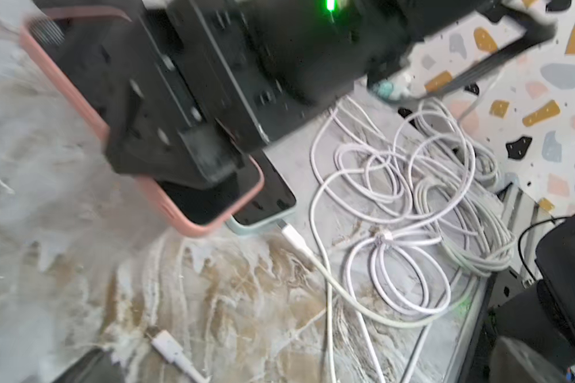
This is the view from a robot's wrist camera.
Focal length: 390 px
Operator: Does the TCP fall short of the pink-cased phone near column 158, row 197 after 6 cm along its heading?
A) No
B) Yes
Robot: B)
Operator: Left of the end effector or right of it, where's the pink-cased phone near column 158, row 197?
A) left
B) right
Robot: A)
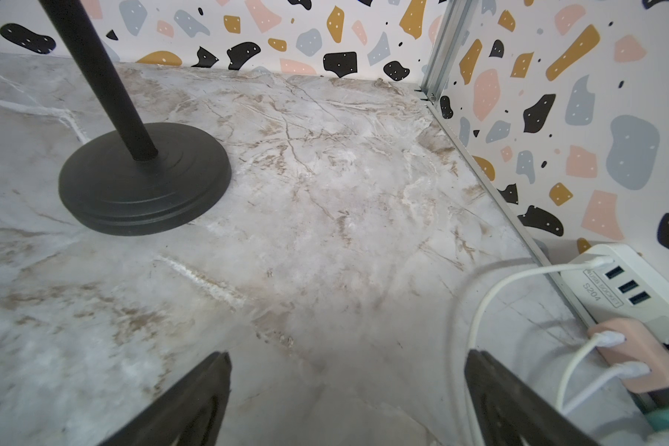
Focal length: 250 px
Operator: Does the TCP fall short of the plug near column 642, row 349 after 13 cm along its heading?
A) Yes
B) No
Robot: B)
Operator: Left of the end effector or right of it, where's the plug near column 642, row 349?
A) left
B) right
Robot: B)
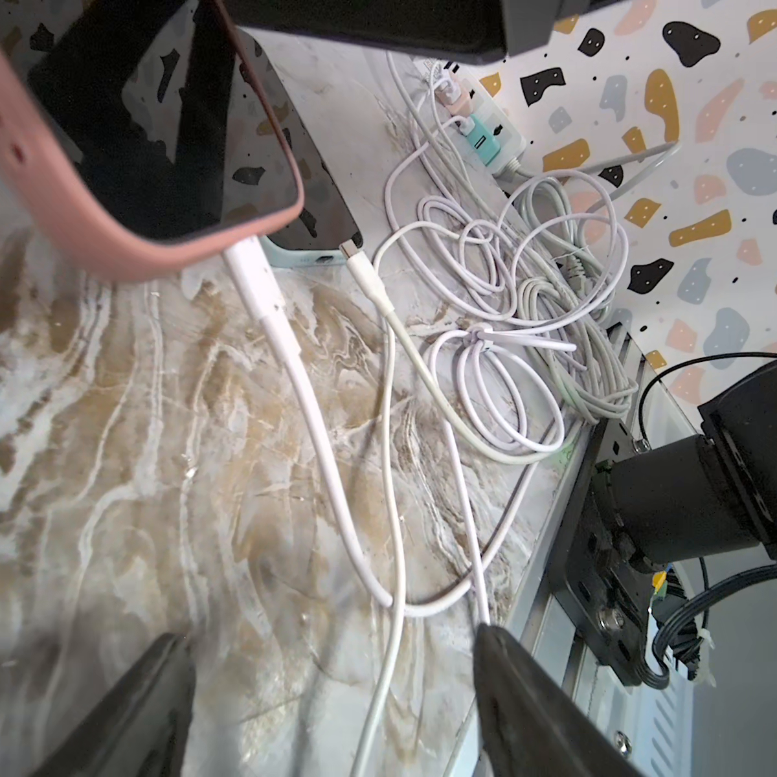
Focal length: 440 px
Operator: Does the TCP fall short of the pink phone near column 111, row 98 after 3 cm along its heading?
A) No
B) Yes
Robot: A)
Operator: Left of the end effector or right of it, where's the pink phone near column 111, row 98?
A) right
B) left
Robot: B)
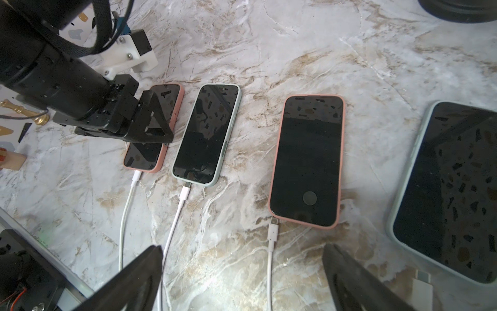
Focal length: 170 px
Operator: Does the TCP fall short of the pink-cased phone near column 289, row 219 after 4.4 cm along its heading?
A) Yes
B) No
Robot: A)
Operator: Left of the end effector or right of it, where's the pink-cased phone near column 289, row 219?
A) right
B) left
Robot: A)
